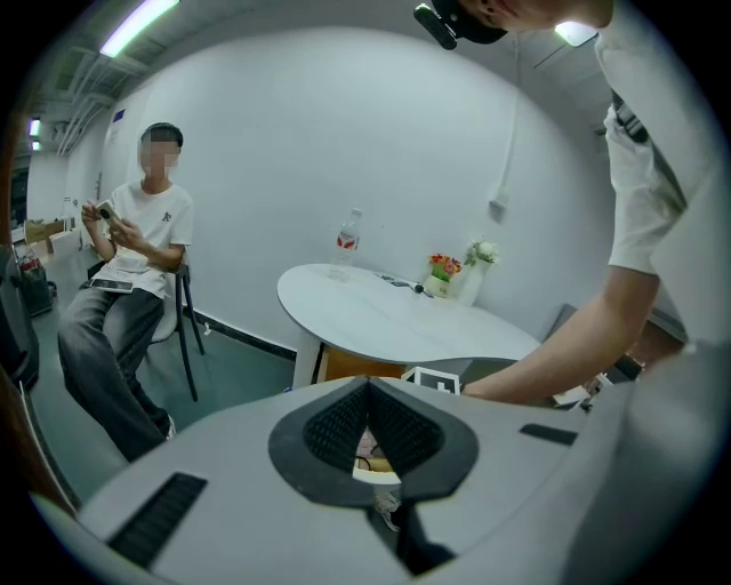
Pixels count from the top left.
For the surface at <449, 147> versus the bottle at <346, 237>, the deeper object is the surface at <449, 147>.
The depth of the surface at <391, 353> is 295 millimetres.
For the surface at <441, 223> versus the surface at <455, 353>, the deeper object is the surface at <441, 223>.
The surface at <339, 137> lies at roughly 647 millimetres from the camera.
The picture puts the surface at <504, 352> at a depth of 437 millimetres.
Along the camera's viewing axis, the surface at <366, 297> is 498 millimetres out.
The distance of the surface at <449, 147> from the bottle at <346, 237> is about 729 millimetres.
